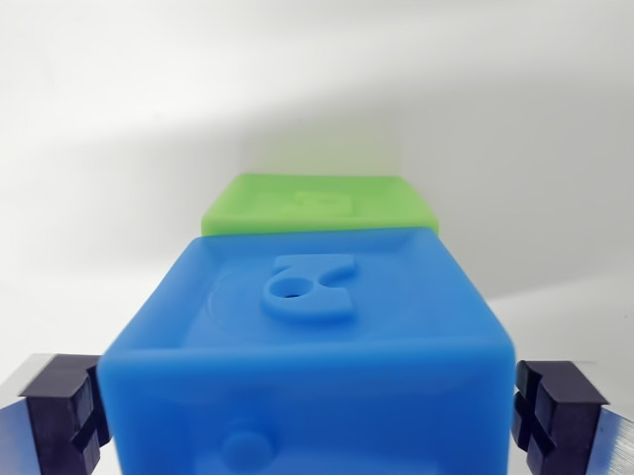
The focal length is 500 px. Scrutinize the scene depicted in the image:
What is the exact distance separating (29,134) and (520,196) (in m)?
0.16

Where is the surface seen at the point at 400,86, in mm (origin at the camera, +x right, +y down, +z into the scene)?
(23, -47, 154)

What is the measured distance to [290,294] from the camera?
9.0cm

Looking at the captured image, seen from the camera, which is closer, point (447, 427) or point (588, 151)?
point (447, 427)

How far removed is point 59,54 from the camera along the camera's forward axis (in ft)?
0.50

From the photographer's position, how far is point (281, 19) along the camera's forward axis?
0.487 ft

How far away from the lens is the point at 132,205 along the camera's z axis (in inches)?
6.48

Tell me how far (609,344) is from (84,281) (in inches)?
7.28

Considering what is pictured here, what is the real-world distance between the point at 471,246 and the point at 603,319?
2.18 inches

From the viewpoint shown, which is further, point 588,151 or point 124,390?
point 588,151

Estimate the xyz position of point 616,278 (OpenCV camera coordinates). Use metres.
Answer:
(0.100, 0.014, 0.172)

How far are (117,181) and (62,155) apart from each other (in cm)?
1.8

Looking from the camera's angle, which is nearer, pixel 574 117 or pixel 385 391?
pixel 385 391

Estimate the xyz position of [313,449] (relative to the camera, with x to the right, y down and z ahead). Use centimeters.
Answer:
(-0.2, 3.0, 7.2)

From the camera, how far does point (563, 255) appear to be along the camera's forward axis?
6.69 inches

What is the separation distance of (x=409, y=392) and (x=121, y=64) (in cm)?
13.3

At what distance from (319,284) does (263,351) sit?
0.074 feet

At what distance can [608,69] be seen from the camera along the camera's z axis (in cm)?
15.3

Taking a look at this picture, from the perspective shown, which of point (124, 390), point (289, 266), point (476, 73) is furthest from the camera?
point (476, 73)

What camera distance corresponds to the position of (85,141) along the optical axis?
6.25 inches

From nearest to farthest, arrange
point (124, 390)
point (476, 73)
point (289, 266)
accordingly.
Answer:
point (124, 390)
point (289, 266)
point (476, 73)

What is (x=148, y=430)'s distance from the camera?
0.228 feet

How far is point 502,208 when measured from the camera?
0.17 meters
